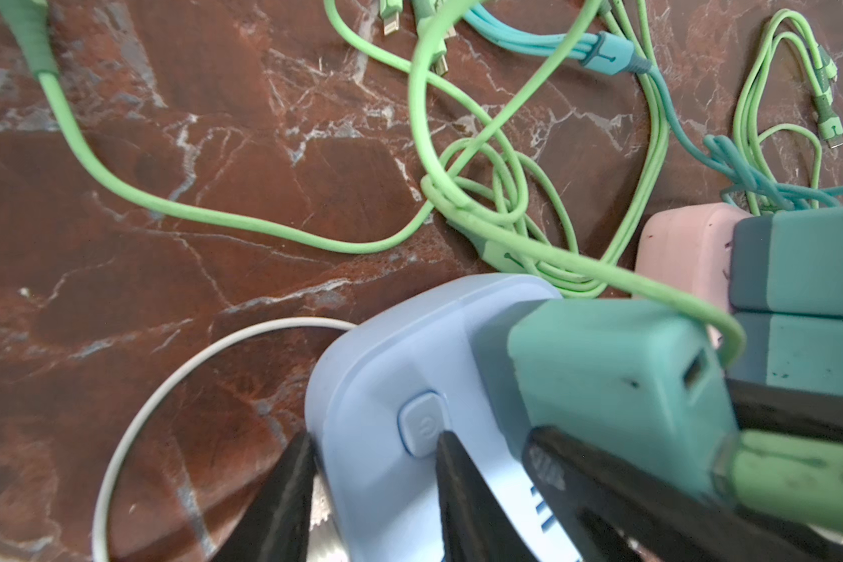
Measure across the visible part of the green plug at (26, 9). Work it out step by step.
True size ≈ 1.1 cm
Edge pixels: (5, 21), (45, 0)
Size in the image = sqrt((45 - 5)^2 + (21 - 0)^2) = 45 px
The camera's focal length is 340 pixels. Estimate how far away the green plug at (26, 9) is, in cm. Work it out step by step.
Depth = focal length * true size / size in the image = 340 * 1.1 / 45 = 8.3 cm
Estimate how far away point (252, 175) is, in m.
0.114
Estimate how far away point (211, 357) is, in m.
0.107
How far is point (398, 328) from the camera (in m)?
0.098
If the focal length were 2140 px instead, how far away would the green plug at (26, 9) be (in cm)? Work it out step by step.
Depth = focal length * true size / size in the image = 2140 * 1.1 / 45 = 52.3 cm
